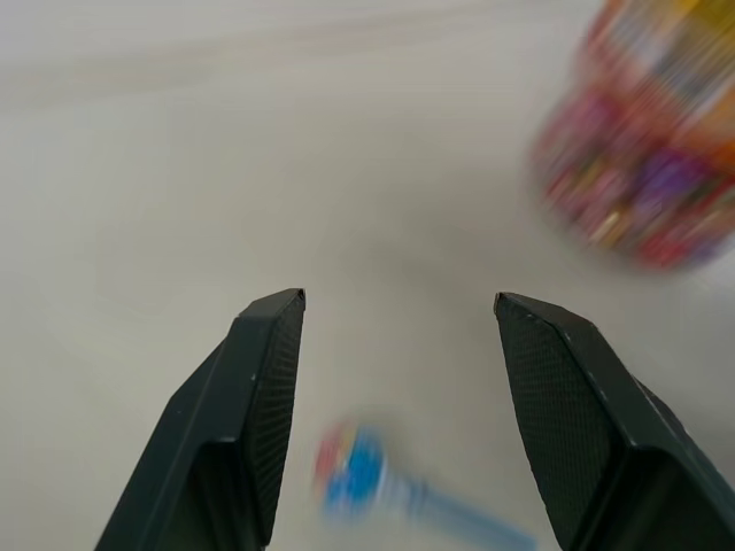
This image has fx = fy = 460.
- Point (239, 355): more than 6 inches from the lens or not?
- No
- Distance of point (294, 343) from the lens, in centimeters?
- About 8.7 centimeters
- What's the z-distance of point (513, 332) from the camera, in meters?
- About 0.095 meters
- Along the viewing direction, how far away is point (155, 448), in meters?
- About 0.061 meters
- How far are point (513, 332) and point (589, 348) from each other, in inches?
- About 1.0 inches
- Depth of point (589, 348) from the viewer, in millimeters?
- About 70 millimeters
